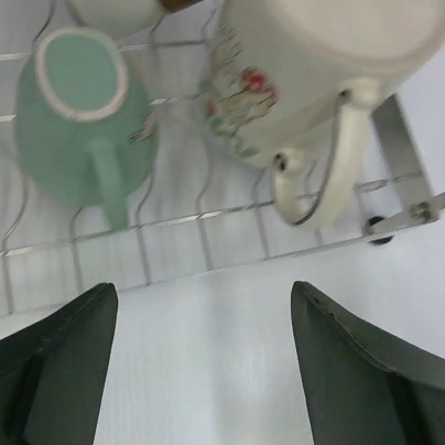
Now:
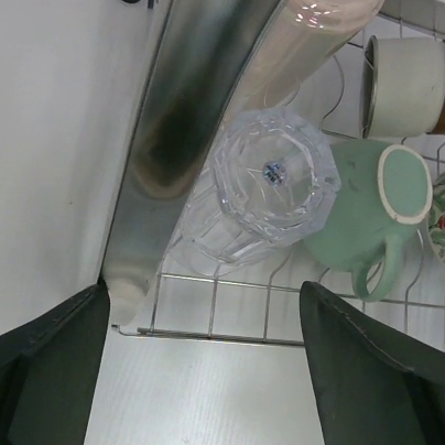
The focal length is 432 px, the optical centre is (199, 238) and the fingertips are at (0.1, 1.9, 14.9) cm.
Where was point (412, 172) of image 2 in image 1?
[91, 56]
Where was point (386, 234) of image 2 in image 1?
[85, 142]
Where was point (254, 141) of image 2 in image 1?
out of view
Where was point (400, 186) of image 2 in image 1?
[77, 78]
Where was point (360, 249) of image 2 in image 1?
[78, 172]
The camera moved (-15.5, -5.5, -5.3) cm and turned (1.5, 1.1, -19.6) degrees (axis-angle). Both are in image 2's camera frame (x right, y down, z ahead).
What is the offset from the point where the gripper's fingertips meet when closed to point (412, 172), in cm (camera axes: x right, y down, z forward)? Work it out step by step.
In image 1: (91, 56)
Lens distortion: small
Without the rotation = (91, 56) rotated by (-1.5, -1.1, 19.6) degrees = (149, 42)
Disparity in x = 149 − 412 = -263 px
Pixels from centre = 149 − 199 = -50 px
Depth = (focal length × move right − pixels from centre × move ahead) / disparity = (432 × (-15.5) − (-50) × (-5.3)) / (-263) = (-6696 − 265) / (-263) = -6961 / (-263) = 26.5 cm
Right of the camera = (x − centre x) × depth / focal length = (412 − 199) × 26.5 / 432 = 13.1 cm
Down from the camera = (y − centre y) × depth / focal length = (172 − 238) × 26.5 / 432 = -4.0 cm
From the fingertips = (right, down, depth) − fingertips = (13.1, -4.0, 26.5) − (0.1, 1.9, 14.9) = (13.0, -5.9, 11.6) cm
Would the fingertips close on that exact spot? no
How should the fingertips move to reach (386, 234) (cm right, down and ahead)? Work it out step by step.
In image 1: (85, 142)
Lens distortion: small
Without the rotation = (85, 142) rotated by (-1.5, -1.1, 19.6) degrees = (114, 119)
Disparity in x = 114 − 386 = -272 px
Pixels from centre = 114 − 199 = -85 px
Depth = (focal length × move right − pixels from centre × move ahead) / disparity = (432 × (-15.5) − (-85) × (-5.3)) / (-272) = (-6696 − 450.5) / (-272) = -7146.5 / (-272) = 26.3 cm
Right of the camera = (x − centre x) × depth / focal length = (386 − 199) × 26.3 / 432 = 11.4 cm
Down from the camera = (y − centre y) × depth / focal length = (234 − 238) × 26.3 / 432 = -0.2 cm
From the fingertips = (right, down, depth) − fingertips = (11.4, -0.2, 26.3) − (0.1, 1.9, 14.9) = (11.3, -2.1, 11.4) cm
Would the fingertips close on that exact spot? no
